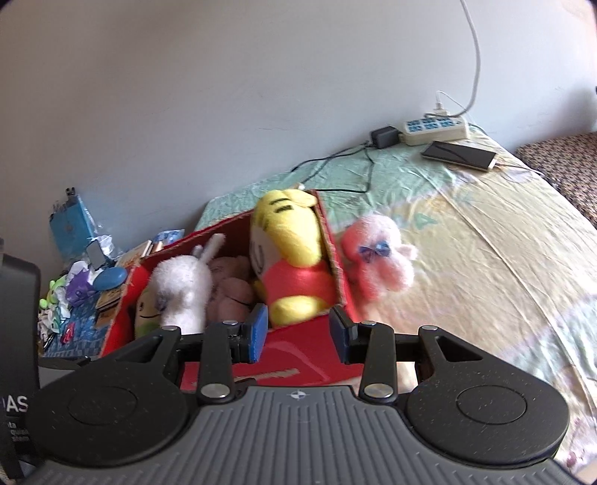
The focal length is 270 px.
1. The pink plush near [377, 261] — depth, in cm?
33.6 centimetres.
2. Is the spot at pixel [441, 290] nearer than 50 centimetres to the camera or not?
Yep.
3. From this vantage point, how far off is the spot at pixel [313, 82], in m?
0.604 metres.
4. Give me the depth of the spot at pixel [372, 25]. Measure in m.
0.507 metres.
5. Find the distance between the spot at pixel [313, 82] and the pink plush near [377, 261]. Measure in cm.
49.6 centimetres.
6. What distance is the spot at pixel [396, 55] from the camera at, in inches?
21.8 inches.
